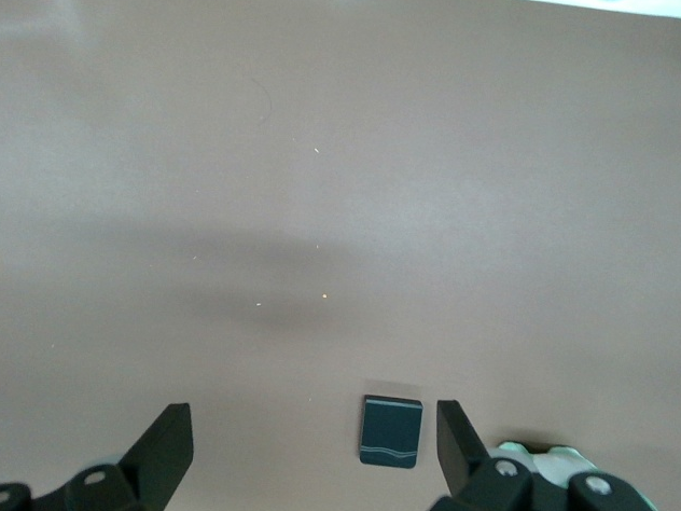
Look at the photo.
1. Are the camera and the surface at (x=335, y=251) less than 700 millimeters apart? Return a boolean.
True
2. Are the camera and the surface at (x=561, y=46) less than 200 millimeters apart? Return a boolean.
False
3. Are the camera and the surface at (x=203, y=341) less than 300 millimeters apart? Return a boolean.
False
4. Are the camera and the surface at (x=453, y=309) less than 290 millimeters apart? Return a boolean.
False
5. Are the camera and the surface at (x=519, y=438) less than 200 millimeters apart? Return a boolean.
False
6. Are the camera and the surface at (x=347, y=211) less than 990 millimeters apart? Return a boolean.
True
